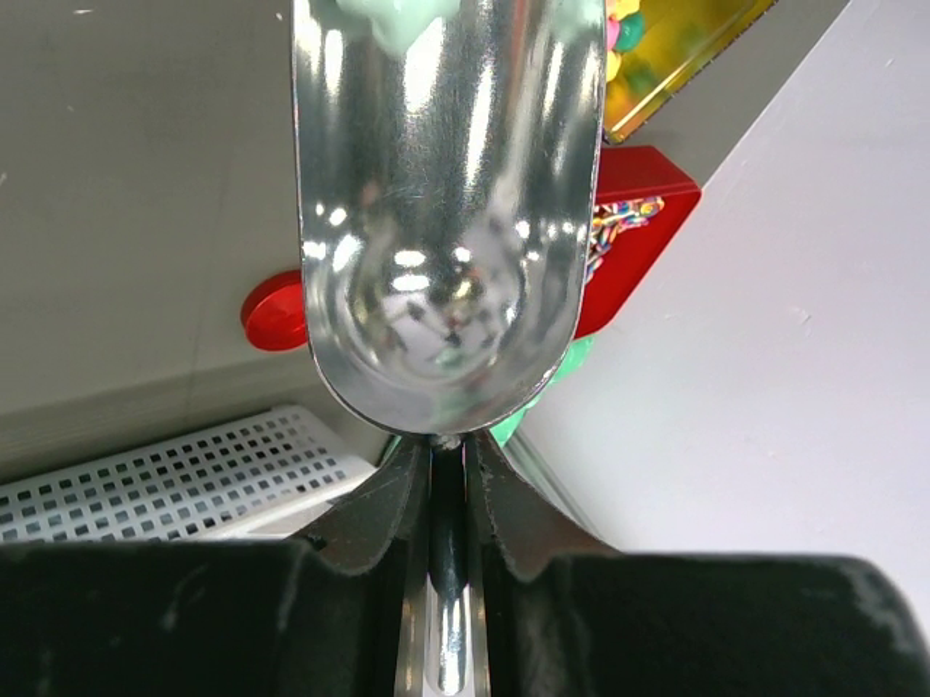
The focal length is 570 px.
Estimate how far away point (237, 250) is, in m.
0.321
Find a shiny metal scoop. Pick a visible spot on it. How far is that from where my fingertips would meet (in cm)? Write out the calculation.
Where the fingertips would meet: pixel (450, 430), depth ≈ 14.9 cm
Shiny metal scoop: pixel (446, 153), depth ≈ 11.4 cm
Forward = object depth - fingertip depth = 11.4 - 14.9 = -3.5 cm
Right of the fingertips ≈ 0.0 cm
Down from the fingertips ≈ -6.0 cm
Total distance = √(forward² + right² + down²) = √((-3.5)² + 0.0² + (-6.0)²) = 6.9 cm
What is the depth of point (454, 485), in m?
0.117
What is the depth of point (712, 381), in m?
0.659
